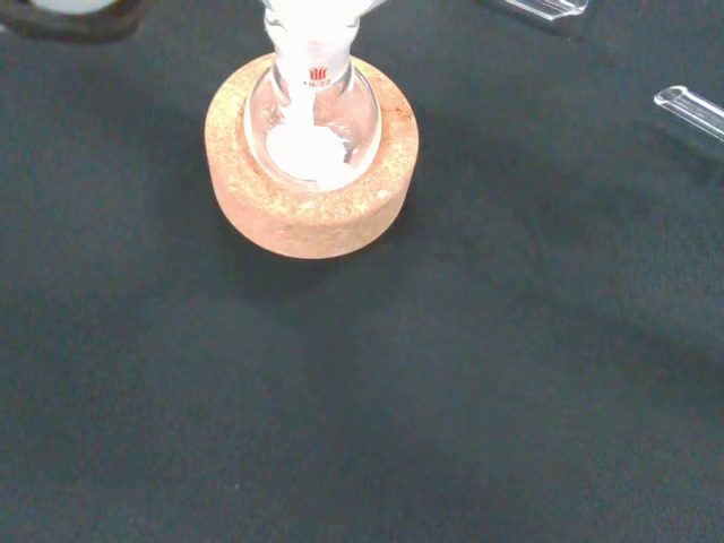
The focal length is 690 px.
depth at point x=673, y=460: 249 mm
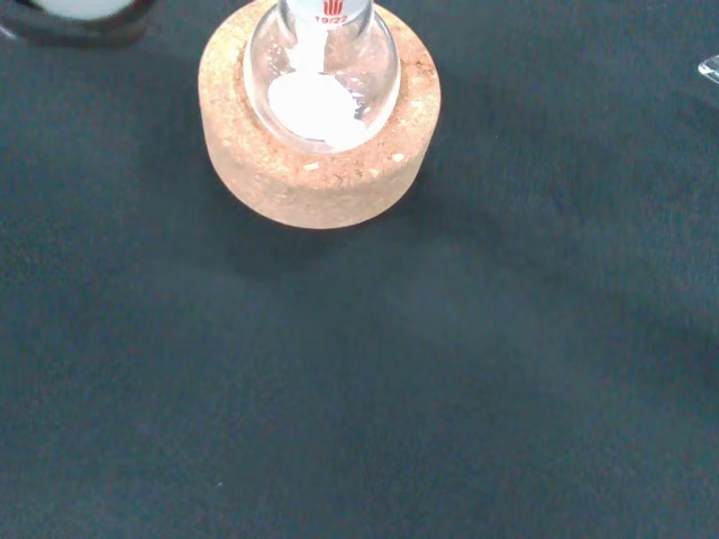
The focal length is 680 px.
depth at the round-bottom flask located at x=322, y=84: 208 mm
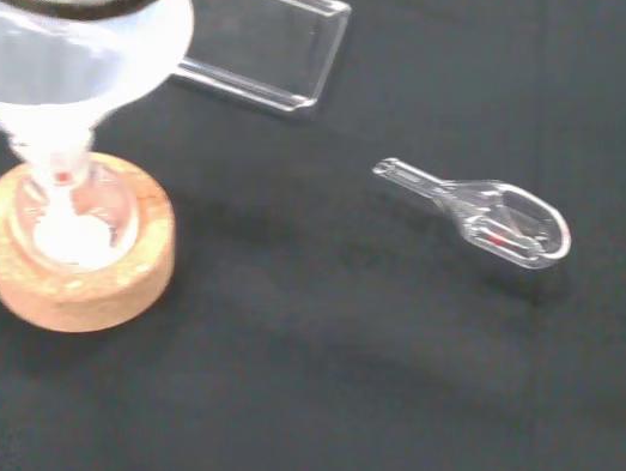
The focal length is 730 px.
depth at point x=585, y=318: 373 mm
